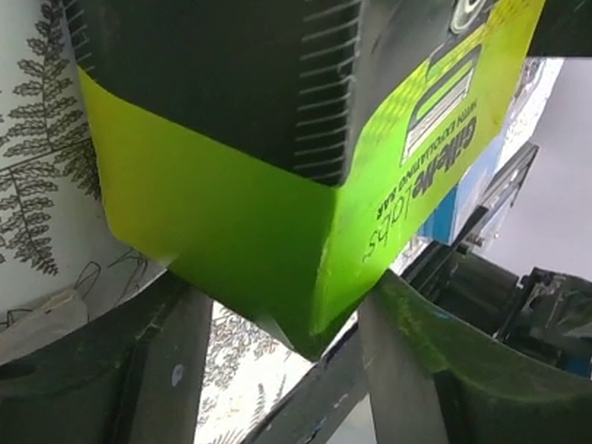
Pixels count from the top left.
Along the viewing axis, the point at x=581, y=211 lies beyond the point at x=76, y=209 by 61.8 cm.
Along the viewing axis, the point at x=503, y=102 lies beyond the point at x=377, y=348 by 3.2 cm.
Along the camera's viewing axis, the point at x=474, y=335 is 9.3 cm out.
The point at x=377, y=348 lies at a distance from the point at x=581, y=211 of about 70.4 cm.
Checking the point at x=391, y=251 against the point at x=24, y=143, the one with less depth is the point at x=24, y=143.
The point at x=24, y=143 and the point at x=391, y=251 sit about 7.5 cm from each other.
